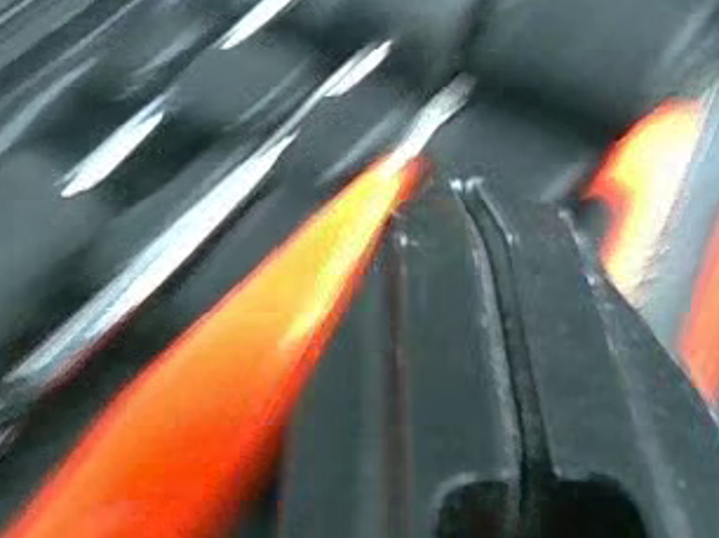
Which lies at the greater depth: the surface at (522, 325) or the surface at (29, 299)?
surface at (29, 299)
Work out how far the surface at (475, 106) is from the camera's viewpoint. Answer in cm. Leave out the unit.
13
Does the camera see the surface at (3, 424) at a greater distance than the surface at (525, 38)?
No
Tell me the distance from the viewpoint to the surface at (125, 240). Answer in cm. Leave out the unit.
12
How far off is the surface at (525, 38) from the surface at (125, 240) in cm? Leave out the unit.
6
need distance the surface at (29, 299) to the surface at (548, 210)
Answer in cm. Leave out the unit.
7
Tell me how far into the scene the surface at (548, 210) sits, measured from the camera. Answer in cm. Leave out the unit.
8
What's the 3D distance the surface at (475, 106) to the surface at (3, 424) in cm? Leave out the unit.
7
